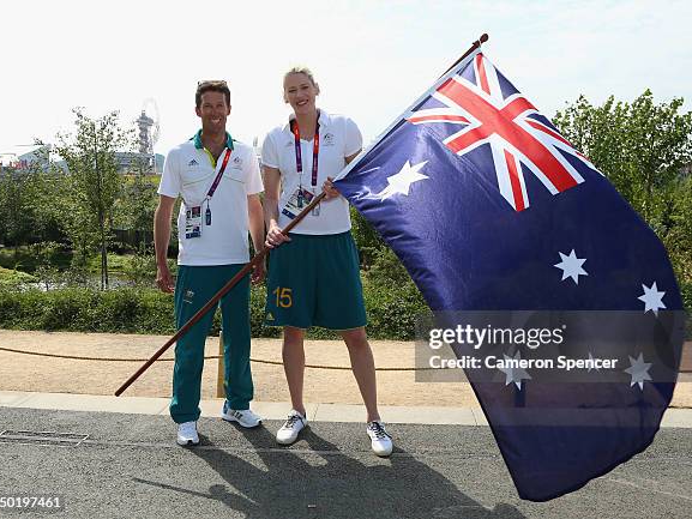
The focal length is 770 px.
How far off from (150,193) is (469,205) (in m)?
23.6

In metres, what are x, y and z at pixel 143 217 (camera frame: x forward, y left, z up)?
(26.65, 7.05, 1.46)

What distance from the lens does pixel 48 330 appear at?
9.01 m

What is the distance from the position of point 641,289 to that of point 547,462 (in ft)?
2.81

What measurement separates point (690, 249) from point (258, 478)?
32.5ft

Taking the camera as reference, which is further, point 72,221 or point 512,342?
point 72,221

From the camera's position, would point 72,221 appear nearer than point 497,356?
No

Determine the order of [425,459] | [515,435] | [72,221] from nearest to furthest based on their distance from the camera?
[515,435] < [425,459] < [72,221]

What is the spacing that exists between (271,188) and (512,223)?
1594mm

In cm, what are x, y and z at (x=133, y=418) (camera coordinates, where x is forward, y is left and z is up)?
(500, 138, -104)

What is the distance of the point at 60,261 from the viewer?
109 ft

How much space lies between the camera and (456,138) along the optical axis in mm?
3685

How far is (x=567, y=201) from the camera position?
3.41 meters

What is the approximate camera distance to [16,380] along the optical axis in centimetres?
630

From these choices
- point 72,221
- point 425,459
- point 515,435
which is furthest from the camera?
point 72,221

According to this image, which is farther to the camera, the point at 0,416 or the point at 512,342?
the point at 0,416

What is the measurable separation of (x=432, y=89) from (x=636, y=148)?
368 inches

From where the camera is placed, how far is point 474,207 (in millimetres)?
3396

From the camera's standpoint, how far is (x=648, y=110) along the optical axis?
1233 cm

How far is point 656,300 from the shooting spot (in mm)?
3311

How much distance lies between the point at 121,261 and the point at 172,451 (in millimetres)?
27679

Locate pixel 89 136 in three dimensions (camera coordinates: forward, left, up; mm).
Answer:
(20402, 6828, 3286)

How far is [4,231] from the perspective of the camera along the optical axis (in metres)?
35.7
